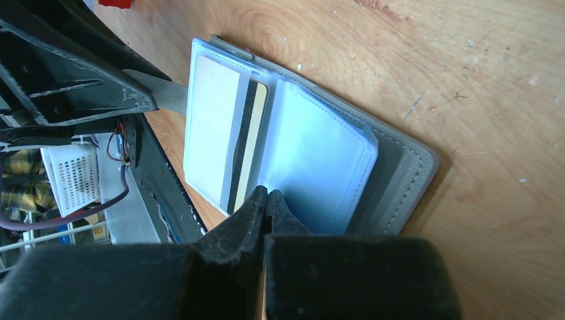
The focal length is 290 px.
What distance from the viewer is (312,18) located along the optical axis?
0.121 m

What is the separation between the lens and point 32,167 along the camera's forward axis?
1274 millimetres

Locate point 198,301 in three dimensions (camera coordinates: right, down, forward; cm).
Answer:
(-1.1, 1.9, 3.9)

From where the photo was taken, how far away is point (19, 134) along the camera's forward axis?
1.087 feet

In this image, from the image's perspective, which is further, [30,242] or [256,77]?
[30,242]

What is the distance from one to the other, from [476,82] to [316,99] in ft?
0.180

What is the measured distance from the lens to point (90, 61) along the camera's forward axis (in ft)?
0.577

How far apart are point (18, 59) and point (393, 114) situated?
0.220 metres

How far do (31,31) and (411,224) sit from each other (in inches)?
8.72

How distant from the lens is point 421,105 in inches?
3.59

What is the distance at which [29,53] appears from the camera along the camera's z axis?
179 mm

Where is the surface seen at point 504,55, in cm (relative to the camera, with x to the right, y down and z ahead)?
(5.8, -2.6, 7.3)

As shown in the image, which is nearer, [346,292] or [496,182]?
[346,292]

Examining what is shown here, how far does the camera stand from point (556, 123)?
6.7 centimetres

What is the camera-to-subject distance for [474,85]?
0.259 ft

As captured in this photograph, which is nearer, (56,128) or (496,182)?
(496,182)

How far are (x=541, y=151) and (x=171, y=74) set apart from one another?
0.261m

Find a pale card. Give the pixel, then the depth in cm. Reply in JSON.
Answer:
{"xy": [212, 127], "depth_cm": 16.8}
